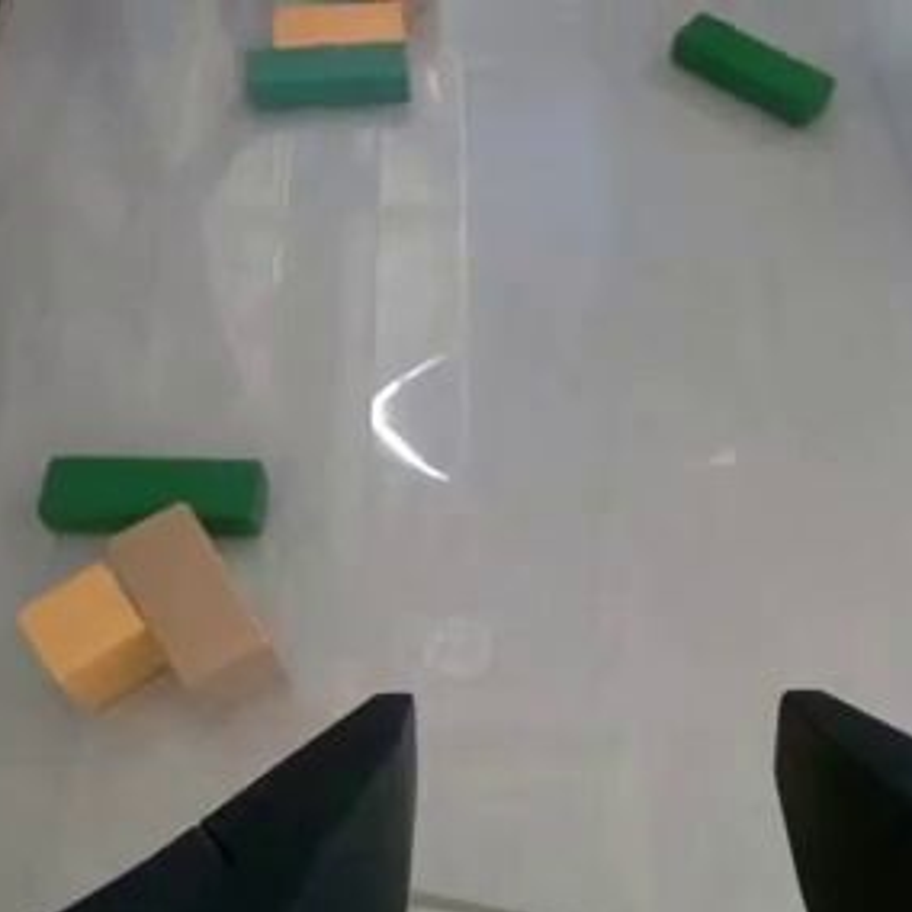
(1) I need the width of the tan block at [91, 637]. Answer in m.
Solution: about 0.030 m
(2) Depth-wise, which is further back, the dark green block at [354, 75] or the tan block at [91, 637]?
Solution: the dark green block
